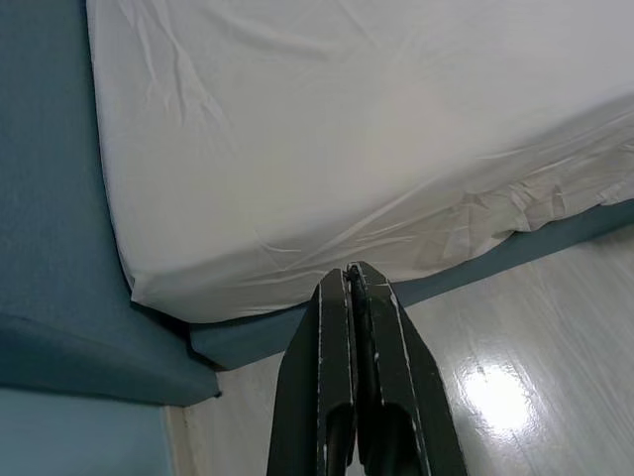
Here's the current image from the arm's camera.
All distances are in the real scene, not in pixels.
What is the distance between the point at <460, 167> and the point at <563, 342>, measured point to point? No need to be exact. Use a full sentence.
In the real scene, the point at <460, 167> and the point at <563, 342> are separated by 0.51 m, point to point.

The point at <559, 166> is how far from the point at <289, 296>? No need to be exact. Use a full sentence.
The point at <559, 166> lies at a distance from the point at <289, 296> of about 0.38 m.

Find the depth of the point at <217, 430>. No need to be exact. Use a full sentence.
The camera sees the point at <217, 430> at a depth of 0.78 m.

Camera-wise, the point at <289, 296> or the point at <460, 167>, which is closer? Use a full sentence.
Out of the point at <289, 296> and the point at <460, 167>, closest to the camera is the point at <460, 167>.

